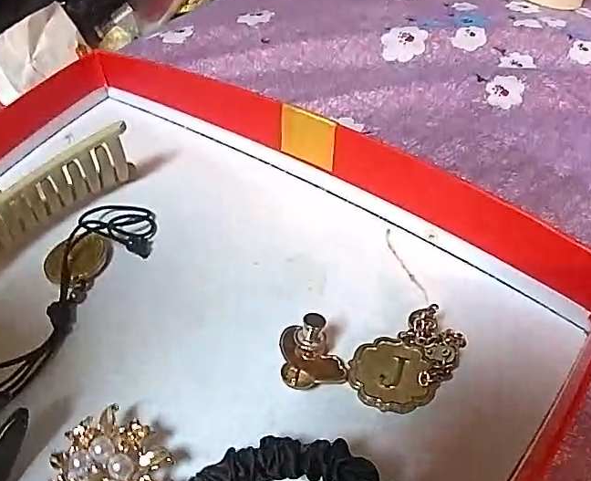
Looking at this photo, what's the depth of the black scrunchie at <260, 464>?
A. 26.5 cm
B. 13.3 cm
B.
Tell me how far into the scene the surface at <521, 278> sits, measured from the camera.
A. 16.9 cm
B. 24.4 cm
C. 11.7 cm
A.
From where this photo was taken, how far away is the red-rimmed white tray at <443, 179>?
A. 28.1 cm
B. 17.6 cm
C. 45.0 cm
D. 72.0 cm
B.
From this vantage point, how far off is the pearl brooch at <109, 471>?
A. 6.8 cm
B. 13.4 cm
C. 52.2 cm
D. 26.4 cm
B.
I need to know which is nearer the camera, the surface at <130, 390> or the surface at <432, 55>.
A. the surface at <130, 390>
B. the surface at <432, 55>
A.
